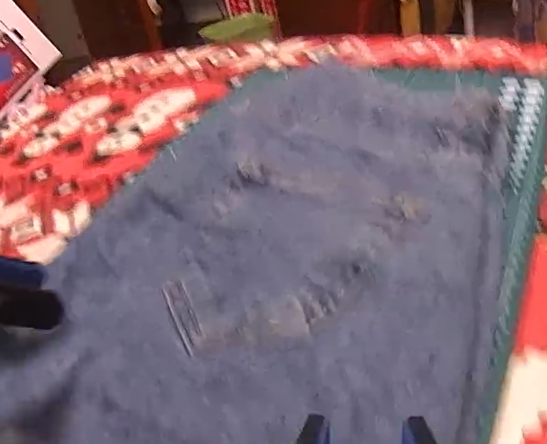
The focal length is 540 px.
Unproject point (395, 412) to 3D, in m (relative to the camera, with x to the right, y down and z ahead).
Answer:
(0.043, 0.068, 0.179)

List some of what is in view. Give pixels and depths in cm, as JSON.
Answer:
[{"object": "mat", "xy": [527, 187], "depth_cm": 29.1}, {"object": "denim garment", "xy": [310, 230], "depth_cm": 27.2}]

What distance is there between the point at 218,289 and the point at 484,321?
0.127m

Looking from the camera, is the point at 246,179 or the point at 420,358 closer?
the point at 420,358

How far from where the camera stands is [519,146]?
32.9cm

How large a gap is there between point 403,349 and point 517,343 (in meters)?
0.056

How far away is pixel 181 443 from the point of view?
0.659ft

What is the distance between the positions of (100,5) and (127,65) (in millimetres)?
2218

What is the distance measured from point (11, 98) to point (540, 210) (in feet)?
5.564

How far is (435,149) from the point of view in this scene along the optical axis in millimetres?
298

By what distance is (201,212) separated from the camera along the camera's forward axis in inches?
12.16

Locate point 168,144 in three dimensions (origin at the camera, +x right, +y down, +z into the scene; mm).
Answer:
(-92, -68, 457)

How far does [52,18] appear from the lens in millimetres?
2921

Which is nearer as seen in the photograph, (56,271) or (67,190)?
(56,271)

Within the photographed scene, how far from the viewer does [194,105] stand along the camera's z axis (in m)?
0.518

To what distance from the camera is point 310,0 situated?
1812 millimetres

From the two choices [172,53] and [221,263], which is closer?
[221,263]

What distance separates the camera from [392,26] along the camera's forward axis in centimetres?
172.7
